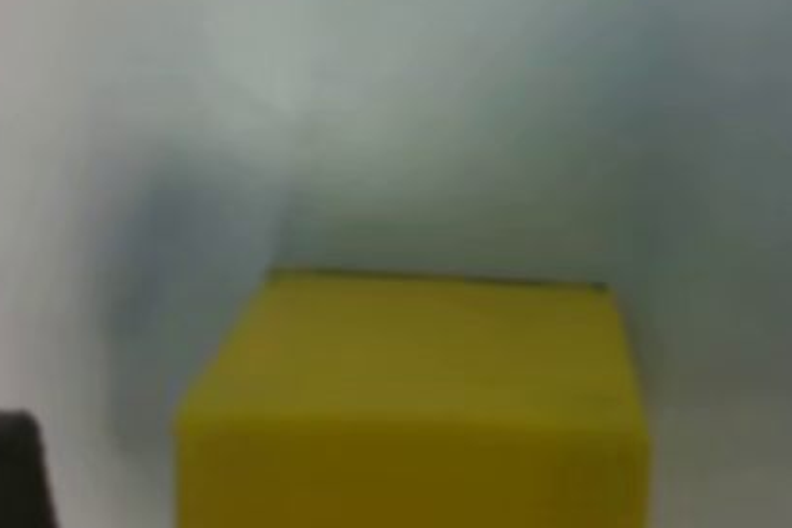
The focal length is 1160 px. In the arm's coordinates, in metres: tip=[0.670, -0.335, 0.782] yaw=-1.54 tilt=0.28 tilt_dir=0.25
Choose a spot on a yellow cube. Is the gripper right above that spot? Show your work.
Yellow cube: pixel (411, 436)
Where the gripper would land: (492, 452)
Gap right in the image ≈ -0.006 m
Gap up in the image ≈ 0.012 m
Image right, in the arm's axes = (cos(yaw), sin(yaw)) = (cos(-1.54), sin(-1.54)) = (0.031, -1.000)
Image up, in the arm's axes = (-sin(yaw), cos(yaw)) = (1.000, 0.031)
Move = gap right × image right + gap up × image up = -0.006 × (0.031, -1.000) + 0.012 × (1.000, 0.031) = (0.012, 0.006) m
Target = tip + move = (0.670, -0.335) + (0.012, 0.006) = (0.682, -0.329) m
Length of the move = √(0.012² + 0.006²) = 0.013 m
Lined up (within 0.02 m)? 0.013 < 0.02, so yes
